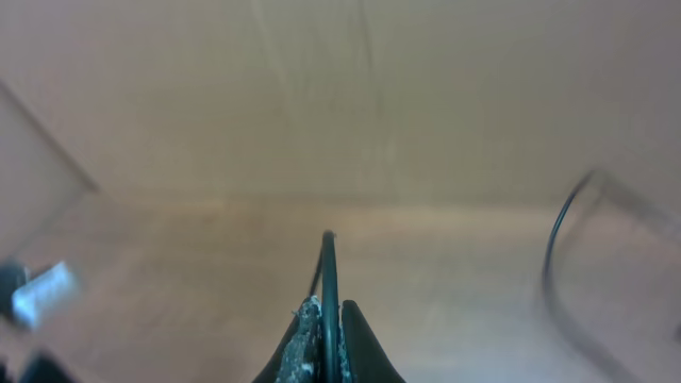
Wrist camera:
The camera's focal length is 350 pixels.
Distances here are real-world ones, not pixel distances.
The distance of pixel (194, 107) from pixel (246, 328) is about 0.378 metres.
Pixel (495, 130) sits 0.457 metres from the camera.
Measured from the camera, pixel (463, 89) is 0.433 metres away.
